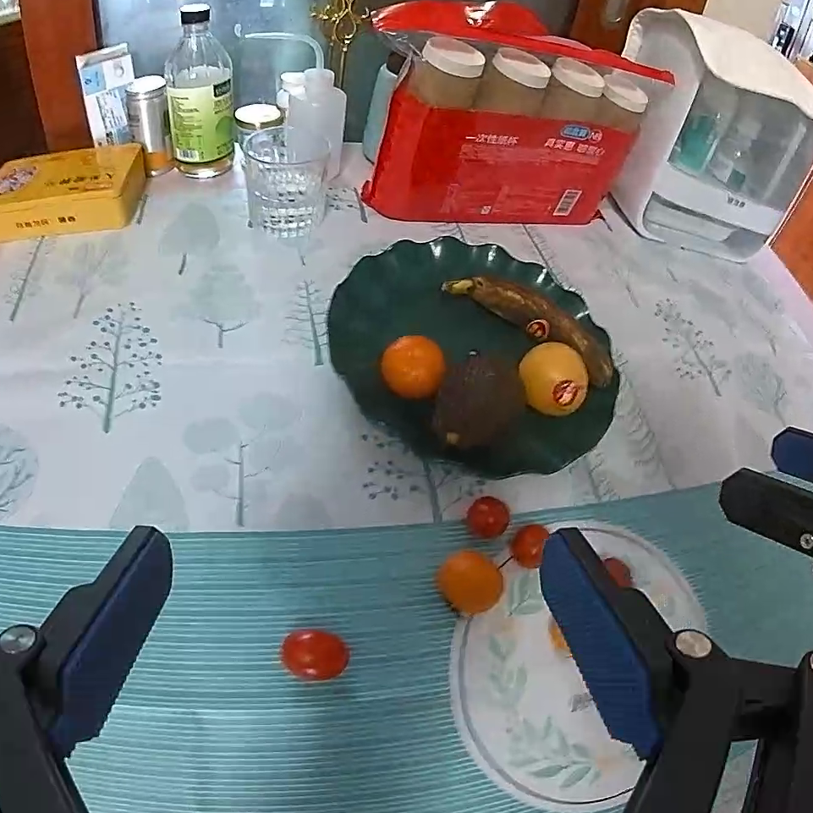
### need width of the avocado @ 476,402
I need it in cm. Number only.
5.5

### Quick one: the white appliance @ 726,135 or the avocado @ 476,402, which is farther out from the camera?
white appliance

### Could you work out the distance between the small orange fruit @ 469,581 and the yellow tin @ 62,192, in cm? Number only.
50.6

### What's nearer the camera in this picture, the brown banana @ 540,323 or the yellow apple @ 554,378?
yellow apple

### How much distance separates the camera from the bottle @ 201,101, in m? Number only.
0.465

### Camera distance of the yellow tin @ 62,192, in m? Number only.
0.443

